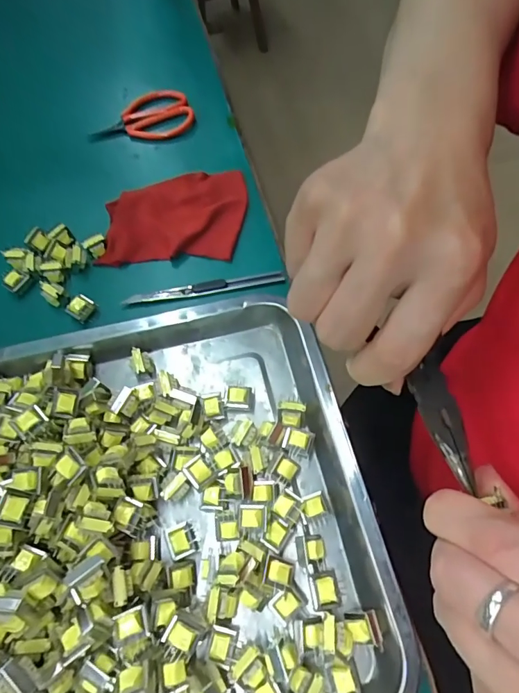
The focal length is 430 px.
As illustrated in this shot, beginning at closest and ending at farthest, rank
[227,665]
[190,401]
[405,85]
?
[405,85], [227,665], [190,401]

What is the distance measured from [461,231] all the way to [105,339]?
0.27 meters

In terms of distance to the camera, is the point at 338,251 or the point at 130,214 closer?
the point at 338,251

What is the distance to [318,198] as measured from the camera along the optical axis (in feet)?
0.57

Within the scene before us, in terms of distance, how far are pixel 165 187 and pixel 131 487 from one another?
0.943 ft

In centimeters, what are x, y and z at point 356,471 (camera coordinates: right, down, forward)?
(6.5, 8.3, 28.3)

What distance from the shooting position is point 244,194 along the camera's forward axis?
41.9 centimetres

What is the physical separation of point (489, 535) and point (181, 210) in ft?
1.17

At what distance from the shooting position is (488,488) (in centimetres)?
17.7

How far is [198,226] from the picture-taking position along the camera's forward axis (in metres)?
0.40

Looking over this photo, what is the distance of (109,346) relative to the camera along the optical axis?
1.105 ft

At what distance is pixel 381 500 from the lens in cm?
38.5

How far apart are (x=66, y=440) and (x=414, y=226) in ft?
0.79

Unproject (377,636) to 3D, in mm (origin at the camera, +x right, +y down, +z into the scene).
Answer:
(67, 166, 244)

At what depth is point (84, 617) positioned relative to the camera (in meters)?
0.23

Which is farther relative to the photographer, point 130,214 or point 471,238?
point 130,214

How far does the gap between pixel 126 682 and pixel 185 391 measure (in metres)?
0.17

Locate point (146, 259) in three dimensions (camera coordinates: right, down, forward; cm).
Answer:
(-10.3, -7.9, 38.9)

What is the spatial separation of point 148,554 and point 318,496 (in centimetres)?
11.5

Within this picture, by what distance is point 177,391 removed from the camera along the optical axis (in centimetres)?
31.2

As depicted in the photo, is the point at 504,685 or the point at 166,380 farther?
the point at 166,380

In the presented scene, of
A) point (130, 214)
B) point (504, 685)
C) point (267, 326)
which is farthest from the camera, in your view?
point (130, 214)

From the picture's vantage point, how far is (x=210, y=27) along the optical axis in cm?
165.1
